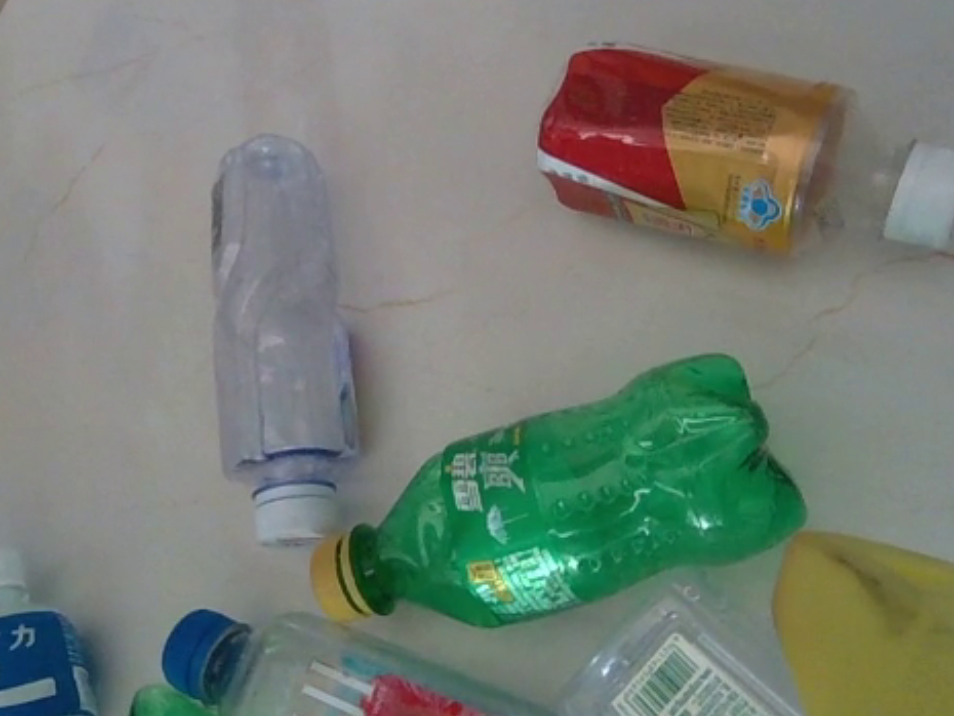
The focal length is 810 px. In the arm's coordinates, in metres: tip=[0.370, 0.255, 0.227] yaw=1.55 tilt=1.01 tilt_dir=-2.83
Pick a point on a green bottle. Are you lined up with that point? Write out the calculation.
Green bottle: at (600, 497)
Where the gripper would land if lowered vertically: (638, 632)
Error right in the image: about -0.007 m
Error up in the image: about 0.036 m
Image right, in the arm's axes = (cos(yaw), sin(yaw)) = (cos(1.55), sin(1.55)) = (0.021, 1.000)
Image up, in the arm's axes = (-sin(yaw), cos(yaw)) = (-1.000, 0.021)
Move = error right * image right + error up * image up = -0.007 * (0.021, 1.000) + 0.036 * (-1.000, 0.021) = (-0.036, -0.006) m
New position = tip + move = (0.370, 0.255) + (-0.036, -0.006) = (0.334, 0.249) m
Distance to move = sqrt((-0.036)^2 + (-0.006)^2) = 0.036 m
Lined up (within 0.02 m)? 0.036 >= 0.02, so no
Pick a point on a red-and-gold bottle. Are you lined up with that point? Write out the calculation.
Red-and-gold bottle: at (690, 154)
Where the gripper would land if lowered vertically: (638, 632)
Error right in the image: about 0.036 m
Error up in the image: about 0.143 m
Image right, in the arm's axes = (cos(yaw), sin(yaw)) = (cos(1.55), sin(1.55)) = (0.021, 1.000)
Image up, in the arm's axes = (-sin(yaw), cos(yaw)) = (-1.000, 0.021)
Move = error right * image right + error up * image up = 0.036 * (0.021, 1.000) + 0.143 * (-1.000, 0.021) = (-0.142, 0.039) m
New position = tip + move = (0.370, 0.255) + (-0.142, 0.039) = (0.228, 0.294) m
Distance to move = sqrt((-0.142)^2 + 0.039^2) = 0.147 m
Lined up (within 0.02 m)? 0.147 >= 0.02, so no
